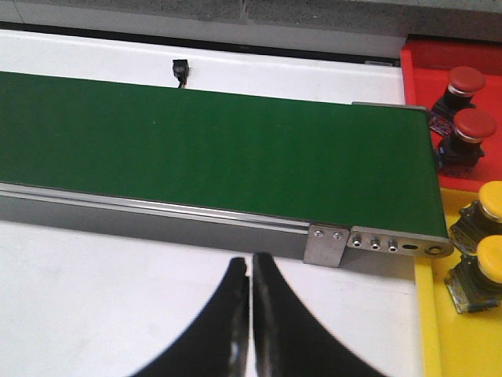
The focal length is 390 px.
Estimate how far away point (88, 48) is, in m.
0.591
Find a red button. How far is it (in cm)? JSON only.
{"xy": [466, 78], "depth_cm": 41.0}
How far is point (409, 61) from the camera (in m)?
0.509
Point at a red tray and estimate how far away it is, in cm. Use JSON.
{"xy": [427, 60], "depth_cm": 53.2}
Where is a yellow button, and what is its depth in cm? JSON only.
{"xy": [490, 245], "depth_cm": 29.1}
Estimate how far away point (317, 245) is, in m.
0.337
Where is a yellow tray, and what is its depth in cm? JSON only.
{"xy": [460, 343], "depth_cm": 32.1}
